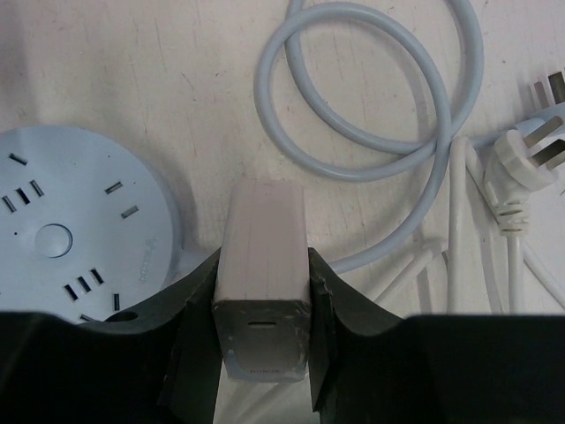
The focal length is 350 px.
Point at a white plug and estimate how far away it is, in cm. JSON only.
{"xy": [523, 162], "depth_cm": 17.0}
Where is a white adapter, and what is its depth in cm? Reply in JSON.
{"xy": [261, 296], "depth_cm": 9.7}
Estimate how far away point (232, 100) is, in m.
0.186
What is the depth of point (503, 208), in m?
0.185
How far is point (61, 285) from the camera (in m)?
0.146
